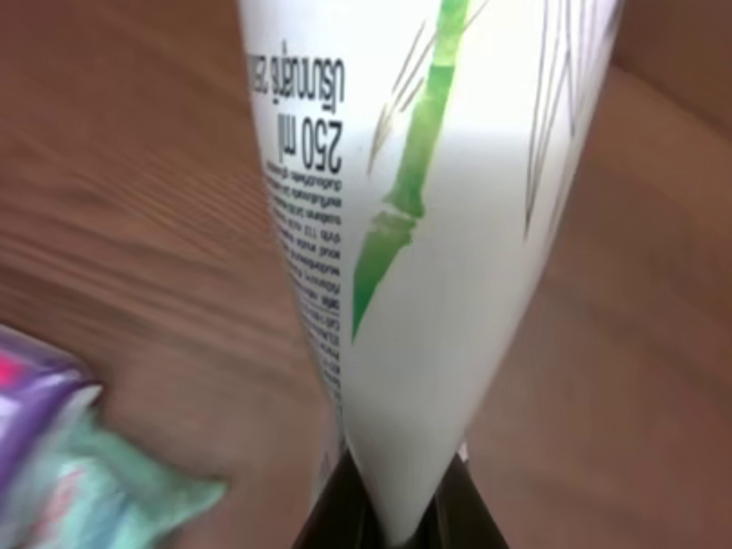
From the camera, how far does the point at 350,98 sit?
0.067 metres

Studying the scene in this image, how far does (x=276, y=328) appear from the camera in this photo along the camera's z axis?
308mm

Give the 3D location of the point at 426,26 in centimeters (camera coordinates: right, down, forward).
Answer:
(0.7, -2.6, 6.2)

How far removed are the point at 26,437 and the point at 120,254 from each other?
0.321 feet

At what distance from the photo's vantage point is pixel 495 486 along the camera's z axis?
0.306 meters

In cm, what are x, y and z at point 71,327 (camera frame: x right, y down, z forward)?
(-14.3, 2.5, 29.4)

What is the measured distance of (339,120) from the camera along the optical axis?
2.66 inches

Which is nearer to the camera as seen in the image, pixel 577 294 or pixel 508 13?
pixel 508 13

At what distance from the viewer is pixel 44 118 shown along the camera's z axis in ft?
1.031

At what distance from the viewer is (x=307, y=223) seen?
0.074 m

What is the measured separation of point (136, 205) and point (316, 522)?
0.275 metres

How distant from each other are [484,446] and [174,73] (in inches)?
10.42

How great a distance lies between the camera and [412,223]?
66 millimetres

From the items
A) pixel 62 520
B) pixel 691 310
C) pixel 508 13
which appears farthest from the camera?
pixel 691 310

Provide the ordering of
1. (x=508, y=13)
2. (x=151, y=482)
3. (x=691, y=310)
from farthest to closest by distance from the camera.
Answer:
(x=691, y=310)
(x=151, y=482)
(x=508, y=13)

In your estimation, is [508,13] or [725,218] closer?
[508,13]

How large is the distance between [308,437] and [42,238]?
0.545 ft

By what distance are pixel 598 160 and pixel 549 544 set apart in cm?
22.5

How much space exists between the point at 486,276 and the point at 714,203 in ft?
1.196

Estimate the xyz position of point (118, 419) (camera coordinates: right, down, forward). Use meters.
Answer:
(-0.117, 0.069, 0.288)

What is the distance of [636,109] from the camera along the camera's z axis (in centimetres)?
36.8

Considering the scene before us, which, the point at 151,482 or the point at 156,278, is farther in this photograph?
the point at 156,278

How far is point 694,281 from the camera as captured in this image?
0.349 meters
